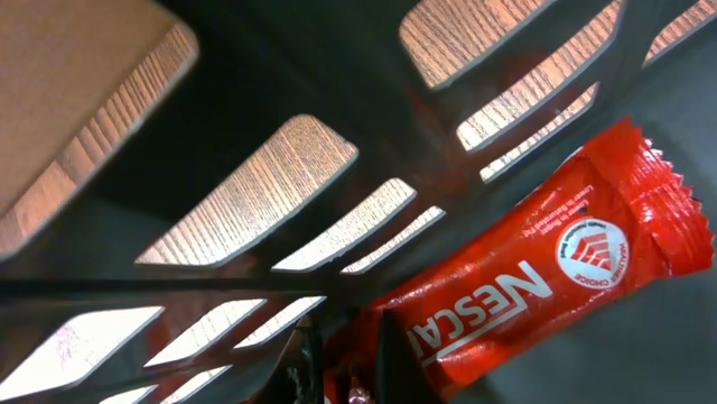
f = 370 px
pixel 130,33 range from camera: 18.1 centimetres
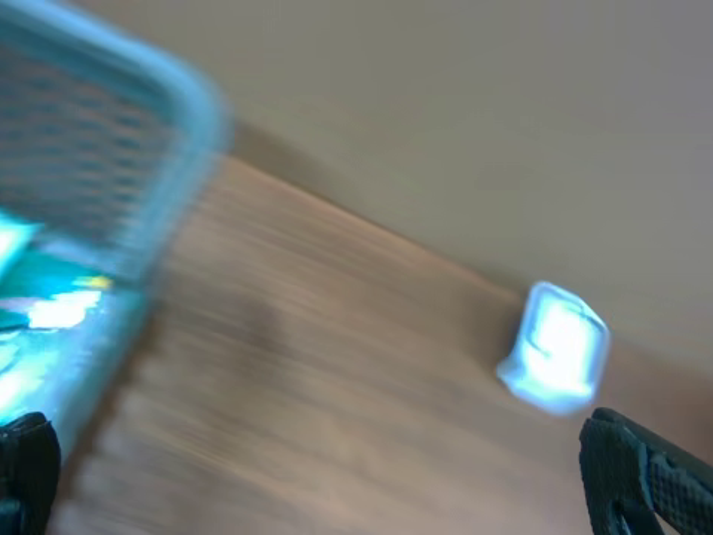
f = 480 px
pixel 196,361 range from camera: 51.7 centimetres
